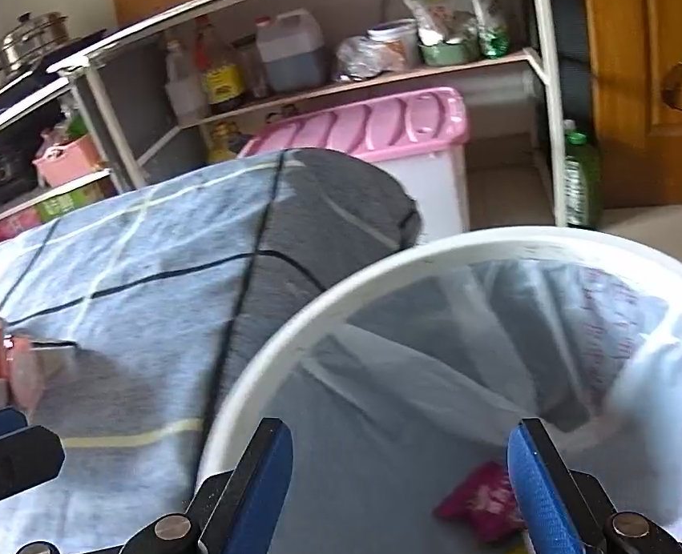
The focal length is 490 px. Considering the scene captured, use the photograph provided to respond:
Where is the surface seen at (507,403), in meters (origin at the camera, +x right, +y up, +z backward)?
(0.107, -0.082, -0.299)

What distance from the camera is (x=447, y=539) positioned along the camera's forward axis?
0.26 m

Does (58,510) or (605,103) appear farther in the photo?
(605,103)

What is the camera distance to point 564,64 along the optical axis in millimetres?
1022

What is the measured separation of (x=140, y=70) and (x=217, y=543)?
4.637 feet

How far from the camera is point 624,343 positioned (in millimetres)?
230

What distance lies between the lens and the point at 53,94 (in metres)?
1.01

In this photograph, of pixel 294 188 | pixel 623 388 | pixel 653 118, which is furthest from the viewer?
pixel 653 118

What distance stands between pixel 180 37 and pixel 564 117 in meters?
1.05

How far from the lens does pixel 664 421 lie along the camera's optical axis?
204 mm

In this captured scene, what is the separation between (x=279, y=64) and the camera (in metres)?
1.22

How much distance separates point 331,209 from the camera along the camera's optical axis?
46.7 centimetres

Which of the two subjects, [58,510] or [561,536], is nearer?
[561,536]

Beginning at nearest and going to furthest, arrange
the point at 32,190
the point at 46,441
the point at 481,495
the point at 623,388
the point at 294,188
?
the point at 46,441 → the point at 623,388 → the point at 481,495 → the point at 294,188 → the point at 32,190

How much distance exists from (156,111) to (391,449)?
1.27 m

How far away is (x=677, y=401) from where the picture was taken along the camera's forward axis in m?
0.19

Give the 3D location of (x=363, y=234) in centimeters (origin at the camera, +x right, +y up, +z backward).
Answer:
(2.2, 4.2, -49.7)

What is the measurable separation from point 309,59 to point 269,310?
105.7 cm

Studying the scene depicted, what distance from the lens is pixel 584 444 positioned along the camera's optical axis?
0.27m

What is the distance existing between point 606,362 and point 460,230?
808mm

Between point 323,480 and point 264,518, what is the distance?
0.529ft

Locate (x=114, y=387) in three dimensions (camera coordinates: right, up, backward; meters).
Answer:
(-0.143, -0.066, -0.279)

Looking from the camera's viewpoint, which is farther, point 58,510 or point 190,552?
point 58,510
